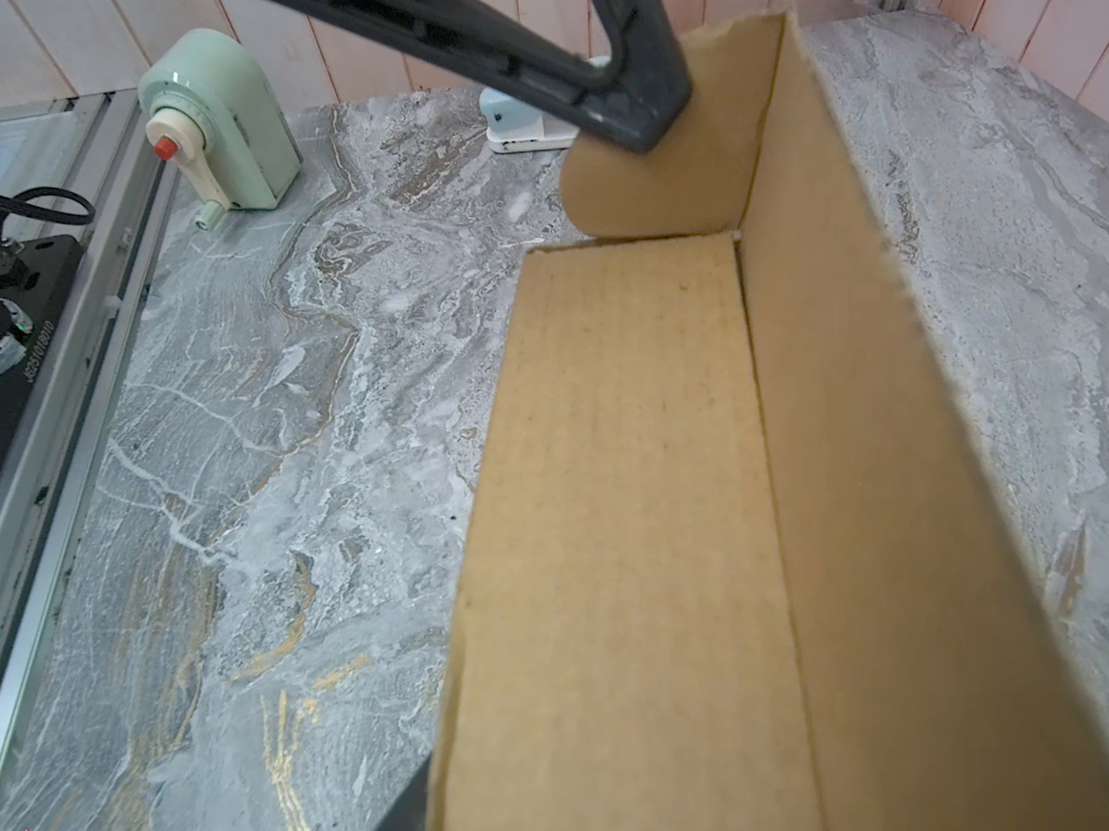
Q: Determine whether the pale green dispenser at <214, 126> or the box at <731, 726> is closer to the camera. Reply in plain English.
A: Looks like the box.
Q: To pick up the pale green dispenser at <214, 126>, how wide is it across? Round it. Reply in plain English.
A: My estimate is 8 cm.
